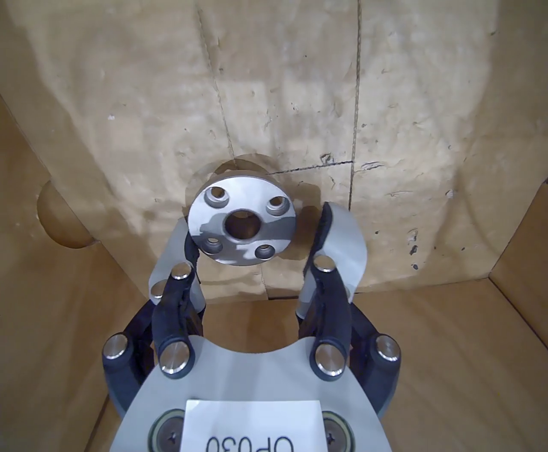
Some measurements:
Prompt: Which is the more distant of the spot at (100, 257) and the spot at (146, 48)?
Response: The spot at (100, 257)

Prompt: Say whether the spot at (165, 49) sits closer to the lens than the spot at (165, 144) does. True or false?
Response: True

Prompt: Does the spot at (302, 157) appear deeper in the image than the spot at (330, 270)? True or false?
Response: True

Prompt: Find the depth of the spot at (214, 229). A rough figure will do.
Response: 10 centimeters

